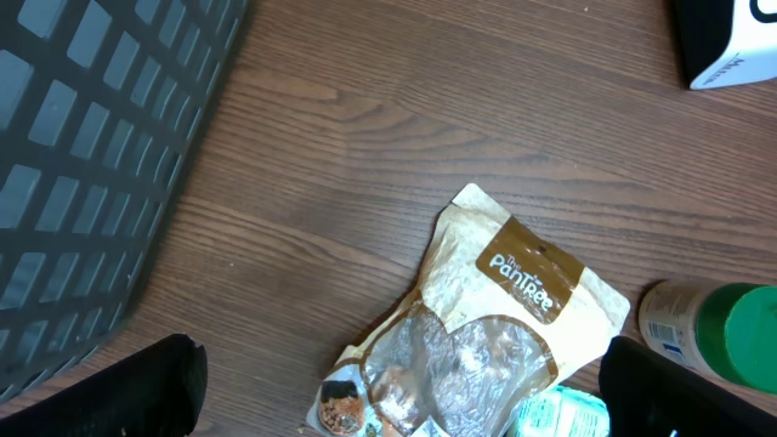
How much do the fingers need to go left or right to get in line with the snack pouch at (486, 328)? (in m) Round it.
right by 0.07 metres
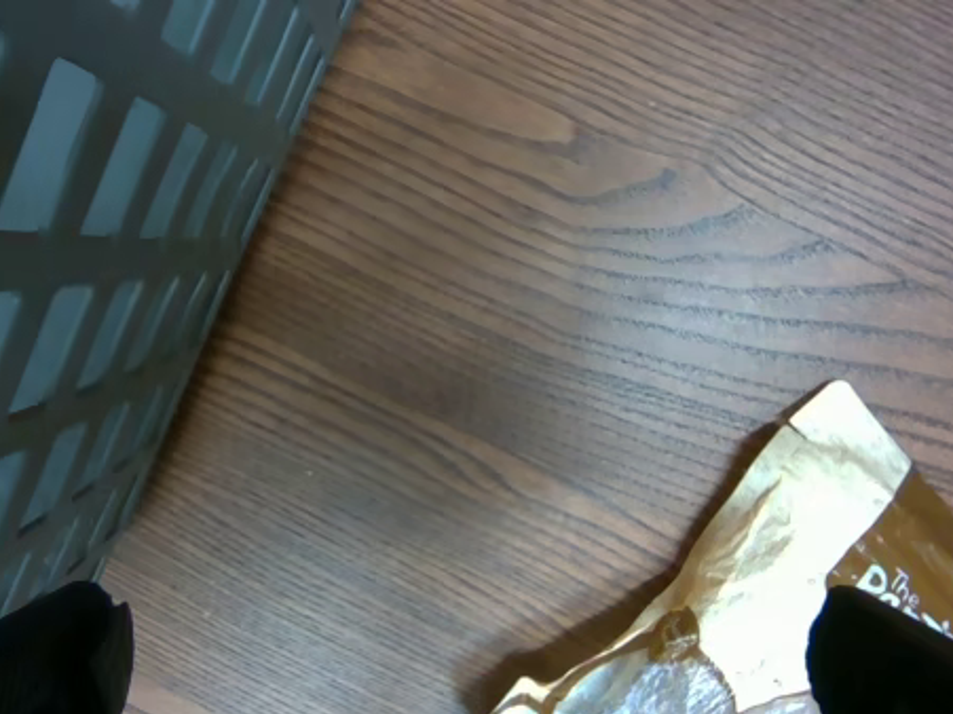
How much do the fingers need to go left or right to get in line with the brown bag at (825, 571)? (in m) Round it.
right by 0.13 metres
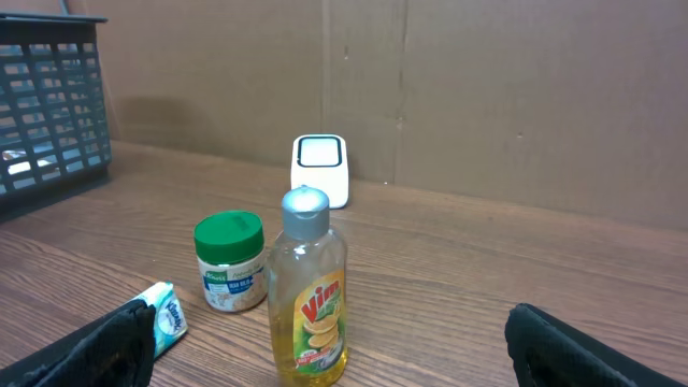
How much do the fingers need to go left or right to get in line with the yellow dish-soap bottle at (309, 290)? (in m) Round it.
left by 0.02 metres
